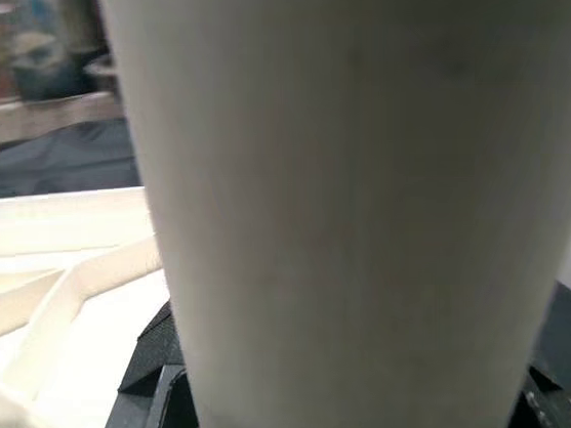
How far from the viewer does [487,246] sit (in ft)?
0.15

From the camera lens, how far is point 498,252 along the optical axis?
0.05 metres

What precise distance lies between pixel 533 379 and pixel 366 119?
5.6cm

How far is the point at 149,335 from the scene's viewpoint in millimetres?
73

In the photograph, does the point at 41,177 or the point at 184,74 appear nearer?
the point at 184,74

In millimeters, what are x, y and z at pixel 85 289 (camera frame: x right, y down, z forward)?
(-131, 49, 268)

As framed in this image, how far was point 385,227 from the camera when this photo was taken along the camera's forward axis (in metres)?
0.04

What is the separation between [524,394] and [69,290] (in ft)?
0.85

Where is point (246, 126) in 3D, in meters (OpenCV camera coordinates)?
(-0.004, -0.009, 0.041)

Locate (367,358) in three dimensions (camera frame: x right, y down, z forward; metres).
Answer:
(0.010, 0.018, 0.053)

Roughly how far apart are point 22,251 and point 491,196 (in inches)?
13.70

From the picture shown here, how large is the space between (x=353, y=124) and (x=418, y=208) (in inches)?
0.45

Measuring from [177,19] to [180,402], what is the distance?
55 millimetres

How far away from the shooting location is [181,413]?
0.06m

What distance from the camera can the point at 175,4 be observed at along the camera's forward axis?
0.123 feet

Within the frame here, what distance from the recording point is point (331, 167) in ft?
0.14

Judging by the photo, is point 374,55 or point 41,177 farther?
point 41,177

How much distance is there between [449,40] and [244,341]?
4.2 cm

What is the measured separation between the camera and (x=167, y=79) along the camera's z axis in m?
0.04

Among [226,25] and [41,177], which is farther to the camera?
[41,177]

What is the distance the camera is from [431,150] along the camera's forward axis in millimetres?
40
